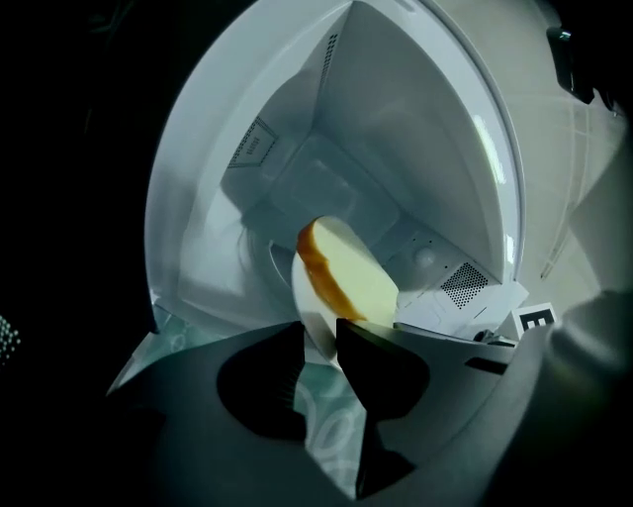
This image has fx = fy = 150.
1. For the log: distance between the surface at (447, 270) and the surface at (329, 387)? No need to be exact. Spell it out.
twenty-three centimetres
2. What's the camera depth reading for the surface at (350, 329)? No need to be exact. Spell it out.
eight centimetres
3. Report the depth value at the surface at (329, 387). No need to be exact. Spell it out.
thirteen centimetres
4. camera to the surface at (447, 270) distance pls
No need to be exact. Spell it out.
nineteen centimetres
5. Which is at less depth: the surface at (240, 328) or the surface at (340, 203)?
the surface at (240, 328)
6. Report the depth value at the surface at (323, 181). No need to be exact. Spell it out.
twenty-eight centimetres
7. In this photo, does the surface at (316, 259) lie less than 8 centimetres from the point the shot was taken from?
no
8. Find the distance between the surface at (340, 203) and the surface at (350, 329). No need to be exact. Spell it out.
twenty-seven centimetres
